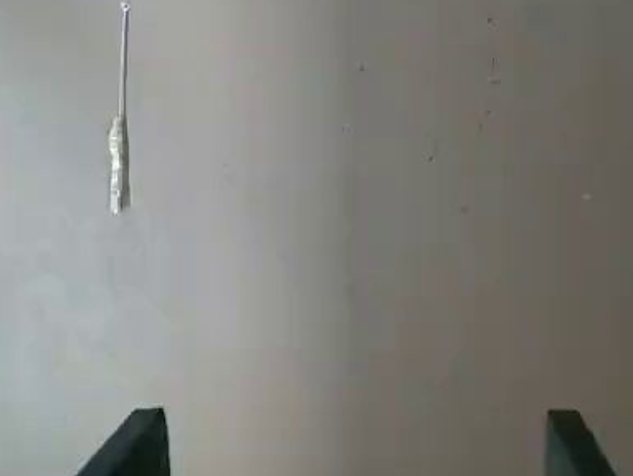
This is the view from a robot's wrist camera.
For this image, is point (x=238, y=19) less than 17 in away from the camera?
No.
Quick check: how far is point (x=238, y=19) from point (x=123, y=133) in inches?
About 6.0 in.
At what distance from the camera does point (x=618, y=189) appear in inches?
About 21.5 in.
